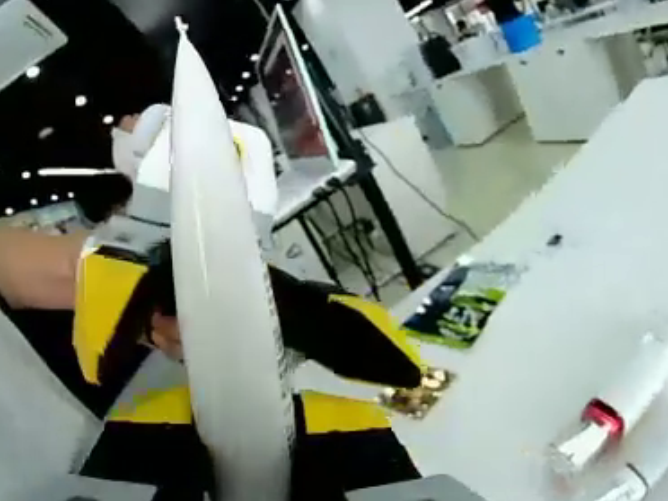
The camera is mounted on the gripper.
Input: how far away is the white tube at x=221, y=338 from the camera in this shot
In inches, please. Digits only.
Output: 3.2
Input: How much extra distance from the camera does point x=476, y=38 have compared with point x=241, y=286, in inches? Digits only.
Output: 109.1
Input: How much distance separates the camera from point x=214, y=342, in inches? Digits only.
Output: 3.2
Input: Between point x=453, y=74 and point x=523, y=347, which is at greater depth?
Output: point x=453, y=74
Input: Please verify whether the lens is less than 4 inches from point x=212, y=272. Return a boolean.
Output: True
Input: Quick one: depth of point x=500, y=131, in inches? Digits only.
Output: 137.2
